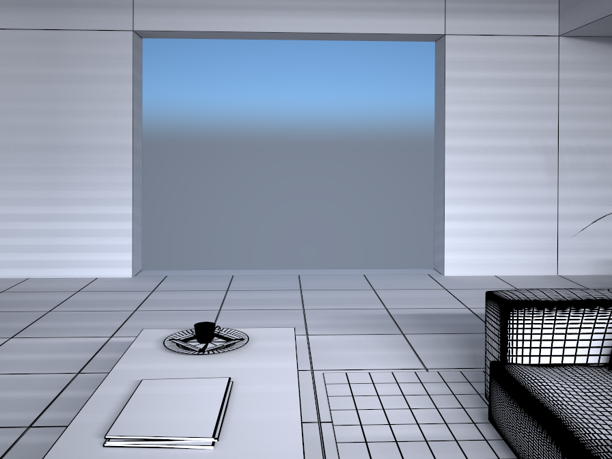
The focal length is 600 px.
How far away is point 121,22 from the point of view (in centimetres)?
522

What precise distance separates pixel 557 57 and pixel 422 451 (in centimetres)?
429

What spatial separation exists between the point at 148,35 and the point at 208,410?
178 inches

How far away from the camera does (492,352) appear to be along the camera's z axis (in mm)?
2617

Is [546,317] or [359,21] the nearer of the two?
[546,317]

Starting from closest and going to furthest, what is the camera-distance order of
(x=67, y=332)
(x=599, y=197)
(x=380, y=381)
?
(x=380, y=381) → (x=67, y=332) → (x=599, y=197)

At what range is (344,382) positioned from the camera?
10.2 ft

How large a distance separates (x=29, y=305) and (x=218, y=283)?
4.91 feet

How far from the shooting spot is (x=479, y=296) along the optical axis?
4.86 meters

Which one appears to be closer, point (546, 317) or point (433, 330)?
point (546, 317)

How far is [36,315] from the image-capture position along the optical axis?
428 centimetres

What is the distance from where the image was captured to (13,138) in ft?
17.4

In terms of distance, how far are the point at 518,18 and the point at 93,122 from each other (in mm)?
3992

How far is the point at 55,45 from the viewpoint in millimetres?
5224

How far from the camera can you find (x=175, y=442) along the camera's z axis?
64.4 inches

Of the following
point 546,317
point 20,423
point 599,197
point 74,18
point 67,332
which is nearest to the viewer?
point 546,317

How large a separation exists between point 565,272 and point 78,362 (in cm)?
433

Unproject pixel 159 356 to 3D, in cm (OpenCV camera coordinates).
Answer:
(-54, 46, 231)

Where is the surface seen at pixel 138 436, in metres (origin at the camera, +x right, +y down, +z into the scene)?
(-0.43, 0.53, 1.63)

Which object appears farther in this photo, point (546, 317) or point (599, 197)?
point (599, 197)

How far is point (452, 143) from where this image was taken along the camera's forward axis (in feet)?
18.0

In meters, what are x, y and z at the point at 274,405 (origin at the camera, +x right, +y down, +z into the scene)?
(-0.09, 0.52, 1.89)

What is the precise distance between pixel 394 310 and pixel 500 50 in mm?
2669
